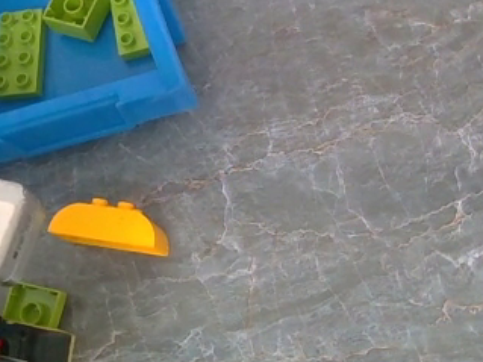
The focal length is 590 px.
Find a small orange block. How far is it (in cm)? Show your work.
Location: (99, 223)
Endpoints: (55, 216), (163, 232)
Span in the image = √((163 - 55)² + (232 - 216)²) = 109 px
True span ≈ 6.2 cm
Distance from the camera = focal length · true span / span in the image = 590 · 6.2 / 109 = 33.6 cm
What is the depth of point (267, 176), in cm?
36.0
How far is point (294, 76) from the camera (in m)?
0.38
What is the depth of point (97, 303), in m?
0.35
